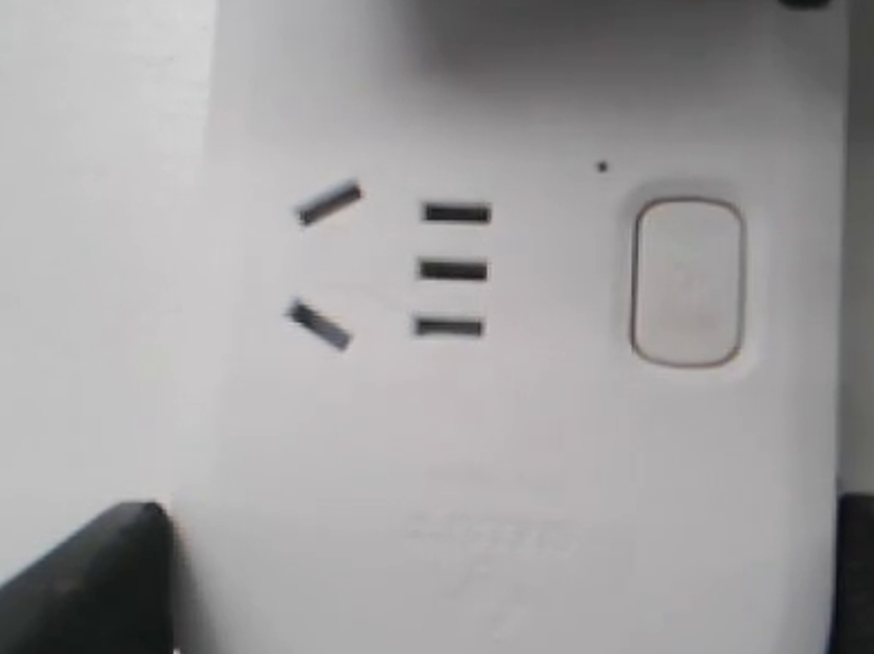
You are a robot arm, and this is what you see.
> Moving left or right — which one takes the gripper away from the switch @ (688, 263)?
left
> If the switch were picked up and set down at the power strip, which way would it have moved across the image: left or right?
left
> For the switch to reach the power strip, which vertical direction in the image does it need to move?
down
